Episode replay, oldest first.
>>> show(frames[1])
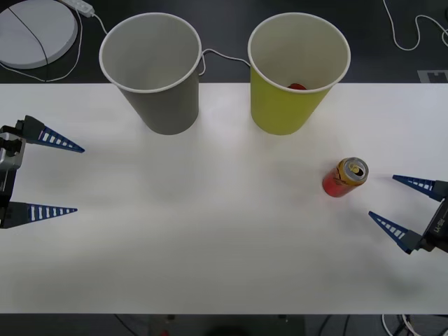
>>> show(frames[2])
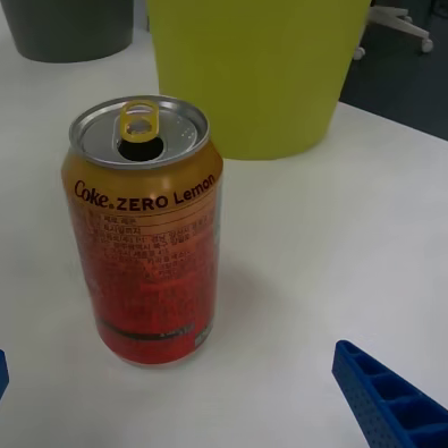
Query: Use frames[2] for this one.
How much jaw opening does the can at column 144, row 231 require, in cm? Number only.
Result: 6.2
